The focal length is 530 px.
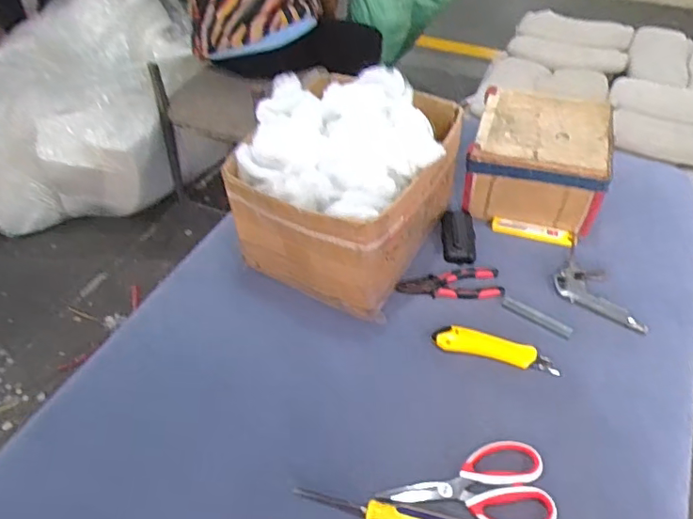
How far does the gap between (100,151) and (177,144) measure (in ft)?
0.931

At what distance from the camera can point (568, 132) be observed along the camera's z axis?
85.1 centimetres

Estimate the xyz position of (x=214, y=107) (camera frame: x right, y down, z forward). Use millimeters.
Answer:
(-449, -518, 1795)

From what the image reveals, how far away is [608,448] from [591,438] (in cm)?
2.1

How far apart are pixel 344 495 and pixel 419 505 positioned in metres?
0.093

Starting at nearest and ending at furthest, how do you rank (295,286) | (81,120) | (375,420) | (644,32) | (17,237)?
(375,420)
(295,286)
(81,120)
(17,237)
(644,32)

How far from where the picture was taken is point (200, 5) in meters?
1.678

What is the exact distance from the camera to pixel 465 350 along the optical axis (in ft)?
2.379

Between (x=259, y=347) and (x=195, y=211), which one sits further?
(x=195, y=211)

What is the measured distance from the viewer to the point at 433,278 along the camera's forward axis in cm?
80.4

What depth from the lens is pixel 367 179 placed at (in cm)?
68.6

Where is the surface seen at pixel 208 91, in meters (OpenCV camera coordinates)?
(-0.476, -0.578, 1.813)

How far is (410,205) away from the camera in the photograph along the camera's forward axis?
69.6cm

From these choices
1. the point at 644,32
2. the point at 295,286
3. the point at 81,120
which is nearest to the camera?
the point at 295,286

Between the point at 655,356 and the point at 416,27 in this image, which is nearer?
the point at 655,356

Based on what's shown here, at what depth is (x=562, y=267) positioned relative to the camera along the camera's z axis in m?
0.818

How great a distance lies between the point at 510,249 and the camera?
847 millimetres

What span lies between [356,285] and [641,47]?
2.016 metres

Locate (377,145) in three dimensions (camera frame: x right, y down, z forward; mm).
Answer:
(42, -155, 716)

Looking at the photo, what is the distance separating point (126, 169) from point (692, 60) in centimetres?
211.7

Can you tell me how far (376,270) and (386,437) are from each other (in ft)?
0.705

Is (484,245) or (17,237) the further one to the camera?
(17,237)

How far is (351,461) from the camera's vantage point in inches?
25.56
